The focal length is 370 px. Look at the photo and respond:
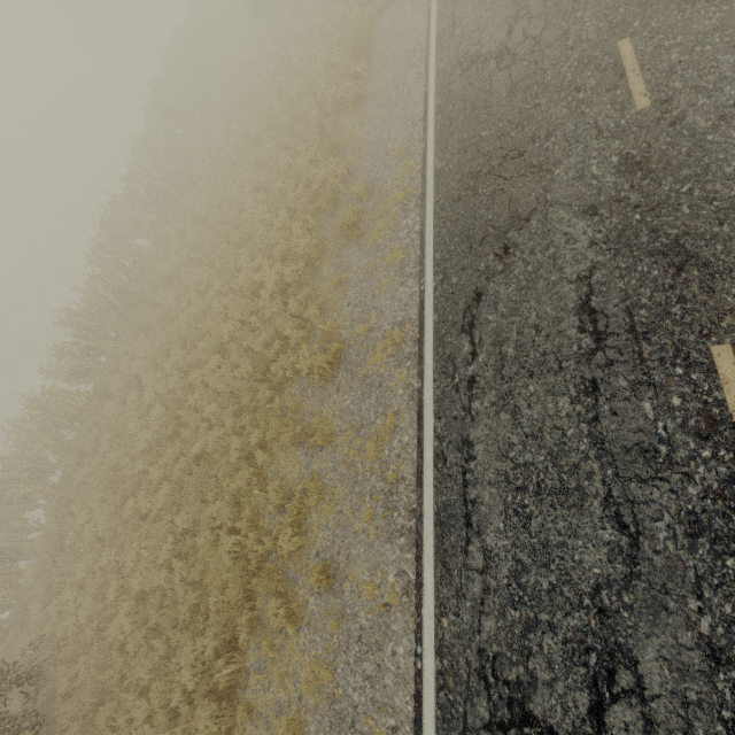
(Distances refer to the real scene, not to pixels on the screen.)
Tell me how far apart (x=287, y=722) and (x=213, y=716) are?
193 centimetres

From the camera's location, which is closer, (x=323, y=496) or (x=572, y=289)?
(x=572, y=289)

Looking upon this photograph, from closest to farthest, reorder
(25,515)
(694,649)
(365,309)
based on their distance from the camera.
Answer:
(694,649) → (365,309) → (25,515)

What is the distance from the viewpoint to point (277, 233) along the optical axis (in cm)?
1079

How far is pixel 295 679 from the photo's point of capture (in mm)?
5809

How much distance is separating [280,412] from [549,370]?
5.11m

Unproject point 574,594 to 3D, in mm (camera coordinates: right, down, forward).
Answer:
(2331, 2551, 4133)

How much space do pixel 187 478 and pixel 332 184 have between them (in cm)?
815

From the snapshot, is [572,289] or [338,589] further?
[338,589]

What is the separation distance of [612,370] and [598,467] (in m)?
1.25

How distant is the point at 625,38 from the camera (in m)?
6.34

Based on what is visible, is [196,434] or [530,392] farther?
[196,434]

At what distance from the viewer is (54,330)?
21391mm

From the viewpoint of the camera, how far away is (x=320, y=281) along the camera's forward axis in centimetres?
900

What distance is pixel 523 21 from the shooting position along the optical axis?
26.1ft

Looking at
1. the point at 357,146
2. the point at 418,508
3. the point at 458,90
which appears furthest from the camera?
the point at 357,146

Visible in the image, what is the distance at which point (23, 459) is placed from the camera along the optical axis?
1292cm

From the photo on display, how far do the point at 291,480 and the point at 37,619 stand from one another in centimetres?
919

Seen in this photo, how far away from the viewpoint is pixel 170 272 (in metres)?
13.3

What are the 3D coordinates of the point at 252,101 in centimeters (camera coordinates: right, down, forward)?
(-485, -1116, 1543)

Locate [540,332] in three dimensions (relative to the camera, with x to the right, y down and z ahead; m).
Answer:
(2.53, -0.51, 5.39)

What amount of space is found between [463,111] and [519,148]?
83.5 inches

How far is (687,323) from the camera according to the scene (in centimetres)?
443
